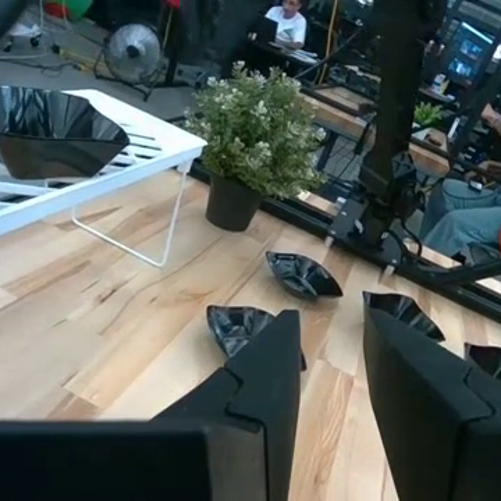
* **planar TCP move to the white lattice rack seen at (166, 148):** left 5.2 inches and up 0.2 inches
* **the rounder dark plate seen at (42, 150) in-plane end effector correction:** left 6.5 inches and up 0.8 inches
* **forward gap from the fingertips along the tool axis to the rounder dark plate seen at (42, 150):** 7.3 inches
